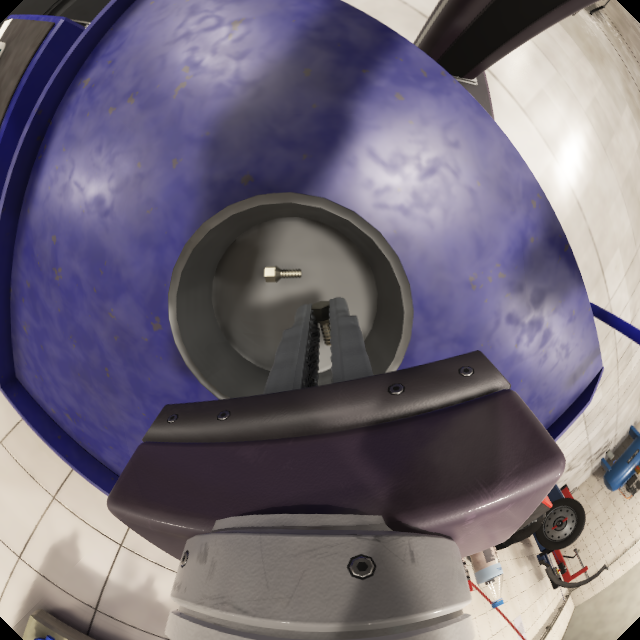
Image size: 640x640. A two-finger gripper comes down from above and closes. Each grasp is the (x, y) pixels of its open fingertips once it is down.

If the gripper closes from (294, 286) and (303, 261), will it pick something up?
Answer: Yes

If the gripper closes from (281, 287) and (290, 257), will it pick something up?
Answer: Yes

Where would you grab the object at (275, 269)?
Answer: [[281, 291], [287, 253]]

